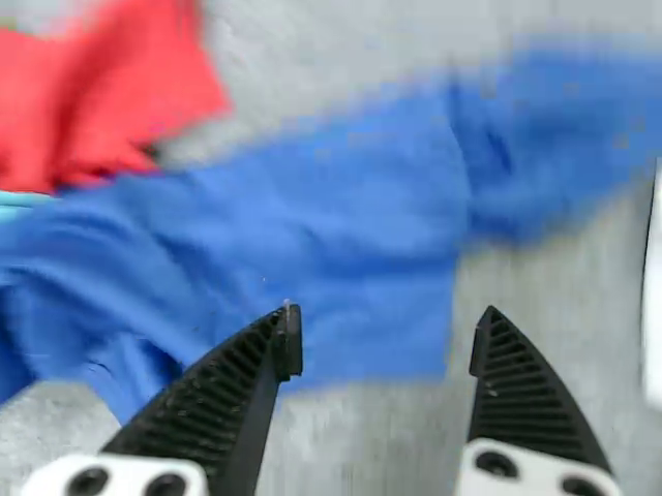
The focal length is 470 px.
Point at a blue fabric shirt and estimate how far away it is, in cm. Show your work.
Location: (348, 217)
Edges: (298, 131), (377, 379)
Apparent size = sqrt((377 - 298)^2 + (379 - 131)^2) = 260 px
Actual size: about 14.5 cm
Distance from the camera = focal length * actual size / apparent size = 470 * 14.5 / 260 = 26.2 cm
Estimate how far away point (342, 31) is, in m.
0.248
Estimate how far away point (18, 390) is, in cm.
22.4
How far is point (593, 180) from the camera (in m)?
0.260
